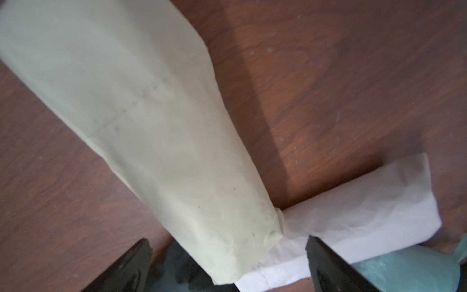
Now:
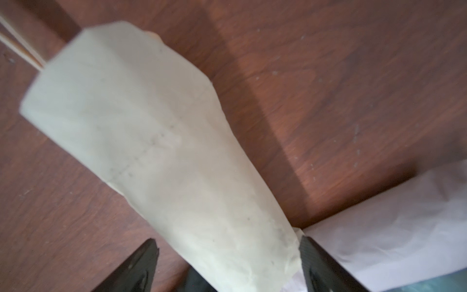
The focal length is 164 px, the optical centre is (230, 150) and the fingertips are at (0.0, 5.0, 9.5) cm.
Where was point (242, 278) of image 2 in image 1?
[223, 248]
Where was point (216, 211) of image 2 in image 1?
[202, 178]
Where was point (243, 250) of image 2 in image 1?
[226, 220]
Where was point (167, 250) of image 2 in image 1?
[147, 226]
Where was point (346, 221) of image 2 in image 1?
[321, 203]
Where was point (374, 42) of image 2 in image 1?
[362, 33]
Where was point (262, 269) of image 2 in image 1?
[243, 239]
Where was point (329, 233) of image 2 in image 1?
[305, 213]
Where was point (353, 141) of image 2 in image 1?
[334, 128]
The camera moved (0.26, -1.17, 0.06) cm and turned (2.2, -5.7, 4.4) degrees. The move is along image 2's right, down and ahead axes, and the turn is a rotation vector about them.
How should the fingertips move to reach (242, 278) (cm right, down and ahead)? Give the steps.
Match in image 1: (223, 248)
Lens distortion: small
Corrected for the turn = (223, 248) rotated by (-2.2, 5.7, -4.4) degrees = (247, 257)
Shift in y = 257 − 278 = -21 px
Pixels from centre = 257 − 150 = 107 px
Depth = (focal length × move down − pixels from centre × move ahead) / shift = (164 × (-1.17) − 107 × 0.06) / (-21) = (-191.88 − 6.42) / (-21) = -198.3 / (-21) = 9.4 cm
Right of the camera ≈ 0.7 cm
Down from the camera ≈ 6.9 cm
Offset = (right, down, depth) − fingertips = (0.7, 6.9, 9.4) − (0.0, 5.0, 9.5) = (0.7, 1.9, -0.1) cm
Between the fingers? maybe
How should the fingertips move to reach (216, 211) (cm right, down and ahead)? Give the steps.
Match in image 1: (202, 178)
Lens distortion: small
Corrected for the turn = (202, 178) rotated by (-2.2, 5.7, -4.4) degrees = (221, 186)
Shift in y = 186 − 211 = -25 px
Pixels from centre = 186 − 150 = 36 px
Depth = (focal length × move down − pixels from centre × move ahead) / shift = (164 × (-1.17) − 36 × 0.06) / (-25) = (-191.88 − 2.16) / (-25) = -194.04 / (-25) = 7.8 cm
Right of the camera ≈ -0.7 cm
Down from the camera ≈ 2.7 cm
Offset = (right, down, depth) − fingertips = (-0.7, 2.7, 7.8) − (0.0, 5.0, 9.5) = (-0.7, -2.3, -1.7) cm
Between the fingers? no
